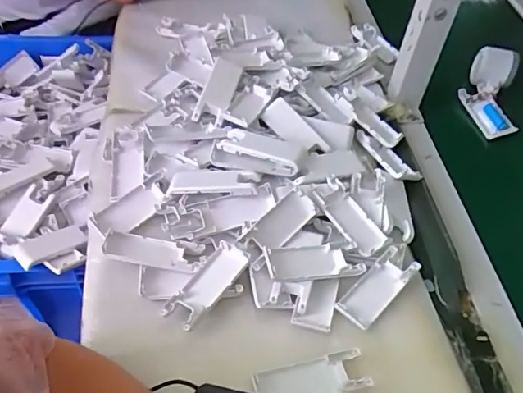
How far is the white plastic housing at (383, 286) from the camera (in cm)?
49.9
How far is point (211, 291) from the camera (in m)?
0.474
